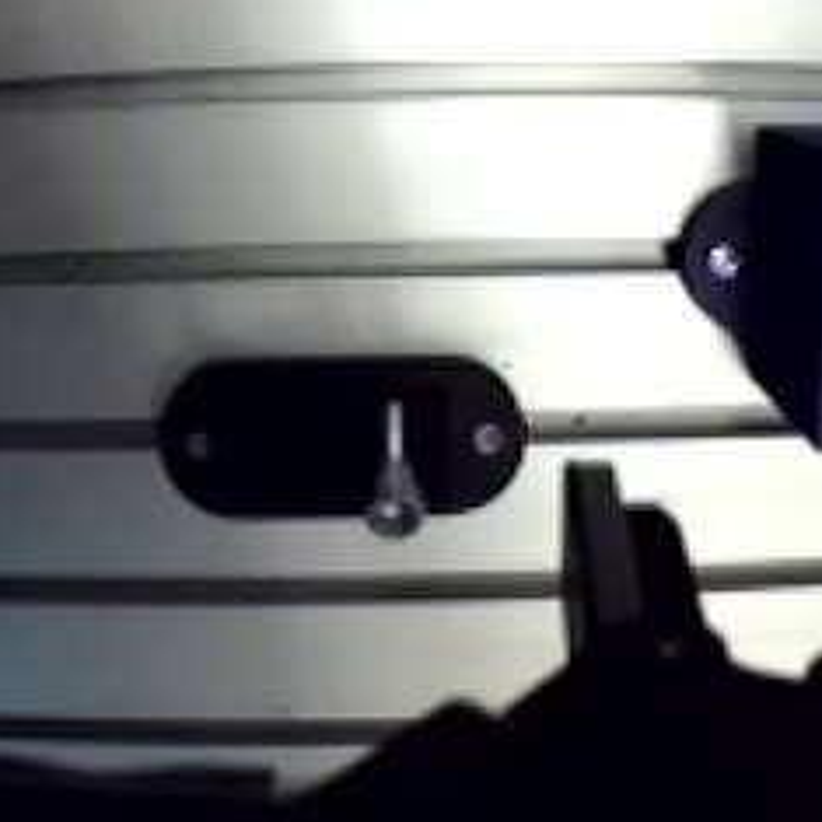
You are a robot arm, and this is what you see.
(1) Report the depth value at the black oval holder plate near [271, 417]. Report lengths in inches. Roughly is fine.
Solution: 15 in
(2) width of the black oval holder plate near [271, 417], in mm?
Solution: 44 mm
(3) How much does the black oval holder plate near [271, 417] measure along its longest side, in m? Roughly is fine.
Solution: 0.10 m
